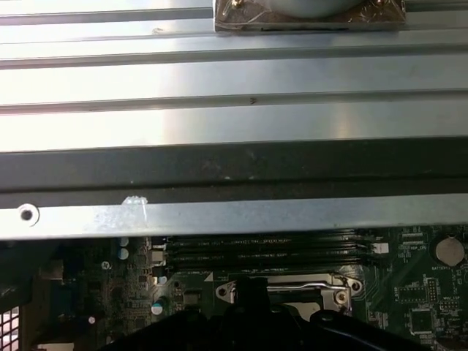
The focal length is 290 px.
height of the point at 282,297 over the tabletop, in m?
0.033 m
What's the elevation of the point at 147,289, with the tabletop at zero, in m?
0.028 m
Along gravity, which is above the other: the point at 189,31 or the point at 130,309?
the point at 130,309
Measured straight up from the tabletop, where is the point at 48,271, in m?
0.053 m
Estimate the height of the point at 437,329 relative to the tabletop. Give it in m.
0.028 m
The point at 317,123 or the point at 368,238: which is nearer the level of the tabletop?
the point at 317,123
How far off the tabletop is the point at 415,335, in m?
0.029 m
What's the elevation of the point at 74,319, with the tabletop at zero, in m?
0.033 m
